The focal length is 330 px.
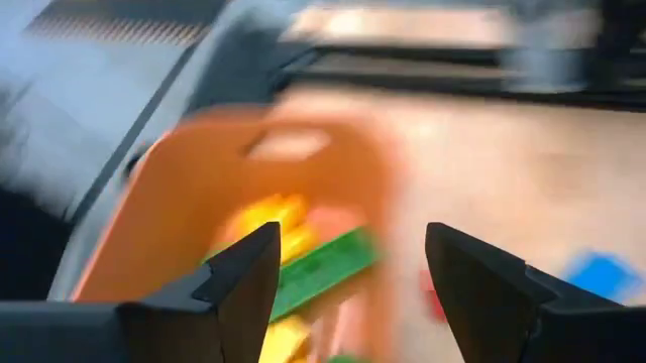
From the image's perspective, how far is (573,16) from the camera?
31.5cm

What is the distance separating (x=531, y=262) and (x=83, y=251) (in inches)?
59.87

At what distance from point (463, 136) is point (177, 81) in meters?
1.77

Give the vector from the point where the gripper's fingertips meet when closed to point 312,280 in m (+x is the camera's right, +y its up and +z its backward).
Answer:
(-0.020, -0.056, -0.144)

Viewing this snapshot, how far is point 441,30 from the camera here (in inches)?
16.98

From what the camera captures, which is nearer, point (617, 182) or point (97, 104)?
point (617, 182)

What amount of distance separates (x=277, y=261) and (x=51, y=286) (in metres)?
1.55

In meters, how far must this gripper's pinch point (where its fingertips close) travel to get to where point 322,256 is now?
0.16

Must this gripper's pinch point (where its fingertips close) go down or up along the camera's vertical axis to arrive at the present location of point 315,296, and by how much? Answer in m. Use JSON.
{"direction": "down", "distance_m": 0.074}

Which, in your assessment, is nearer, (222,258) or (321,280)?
(222,258)

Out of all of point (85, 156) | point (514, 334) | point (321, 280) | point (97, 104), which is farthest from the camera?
point (97, 104)

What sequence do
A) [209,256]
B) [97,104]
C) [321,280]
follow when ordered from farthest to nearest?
[97,104] > [209,256] > [321,280]

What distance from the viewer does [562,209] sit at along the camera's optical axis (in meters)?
0.29

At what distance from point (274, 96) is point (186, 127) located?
0.19 metres

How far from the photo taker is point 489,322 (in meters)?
0.07

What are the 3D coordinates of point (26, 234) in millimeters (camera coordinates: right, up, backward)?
(-1058, -176, -1144)

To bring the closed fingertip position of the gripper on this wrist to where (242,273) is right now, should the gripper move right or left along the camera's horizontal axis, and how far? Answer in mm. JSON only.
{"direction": "left", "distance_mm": 28}

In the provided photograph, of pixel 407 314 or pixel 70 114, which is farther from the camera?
pixel 70 114

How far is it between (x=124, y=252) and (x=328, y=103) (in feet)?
0.89

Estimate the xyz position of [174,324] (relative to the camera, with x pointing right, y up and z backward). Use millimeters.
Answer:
(-20, -18, -43)

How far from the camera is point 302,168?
11.50 inches

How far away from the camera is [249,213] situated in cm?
29.5

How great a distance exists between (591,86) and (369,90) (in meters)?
0.23

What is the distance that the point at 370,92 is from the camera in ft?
1.31

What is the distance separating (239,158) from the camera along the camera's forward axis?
0.28 metres

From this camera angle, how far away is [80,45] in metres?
2.04

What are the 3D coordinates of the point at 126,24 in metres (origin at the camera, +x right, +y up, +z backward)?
(-1.292, 1.040, -2.097)
